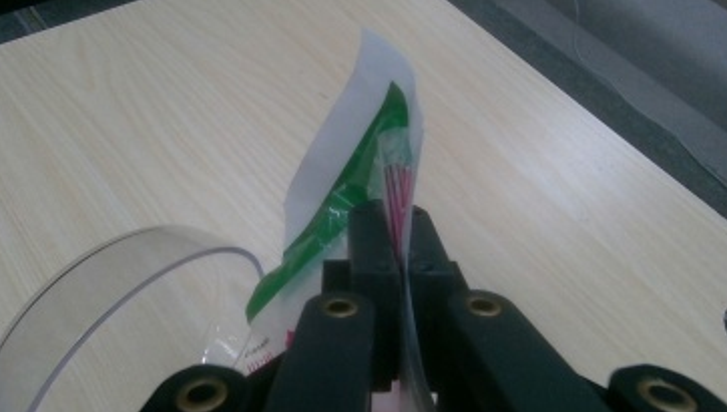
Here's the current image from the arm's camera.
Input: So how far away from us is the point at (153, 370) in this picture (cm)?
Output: about 24.5 centimetres
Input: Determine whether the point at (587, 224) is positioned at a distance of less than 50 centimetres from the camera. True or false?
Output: true
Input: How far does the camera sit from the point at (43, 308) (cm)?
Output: about 9.2 centimetres
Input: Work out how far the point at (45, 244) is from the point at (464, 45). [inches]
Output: about 15.5 inches
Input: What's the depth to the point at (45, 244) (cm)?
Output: about 26.8 centimetres
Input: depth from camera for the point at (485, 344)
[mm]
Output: about 62 millimetres
